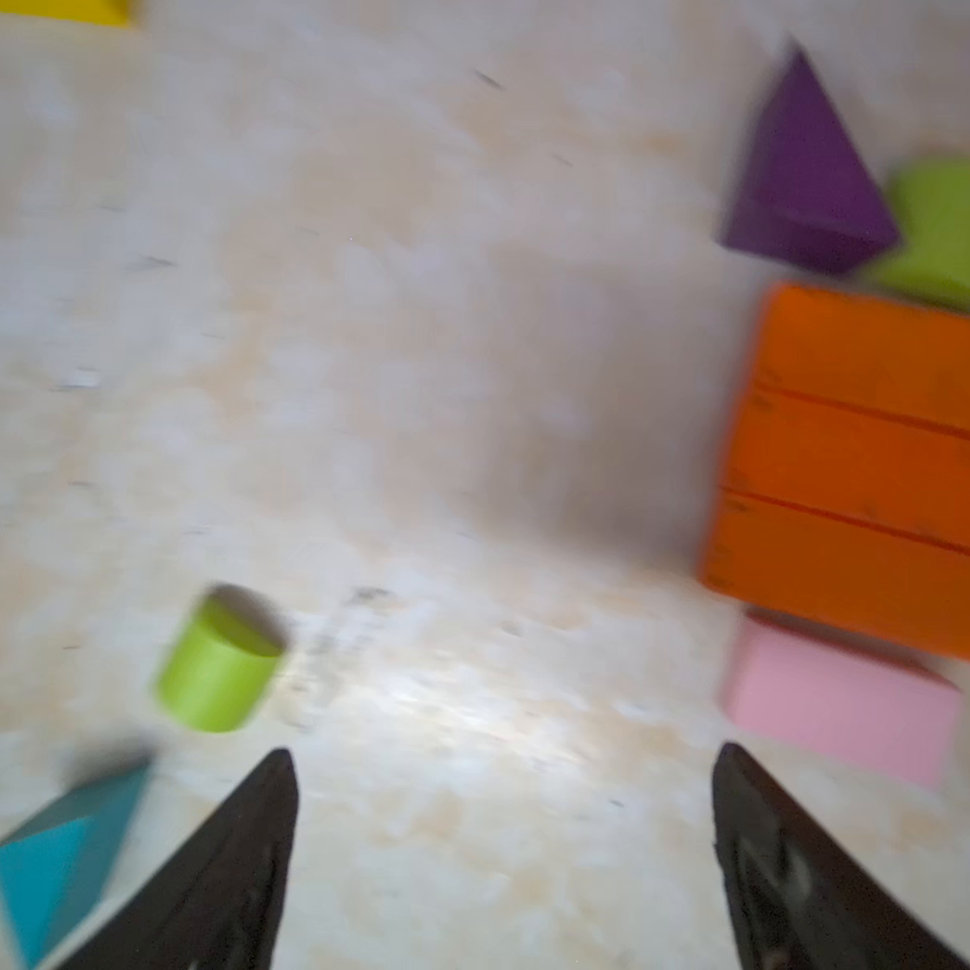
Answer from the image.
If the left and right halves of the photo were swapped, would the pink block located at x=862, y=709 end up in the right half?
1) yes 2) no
2) no
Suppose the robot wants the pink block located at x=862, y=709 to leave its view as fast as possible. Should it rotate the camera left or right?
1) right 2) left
2) left
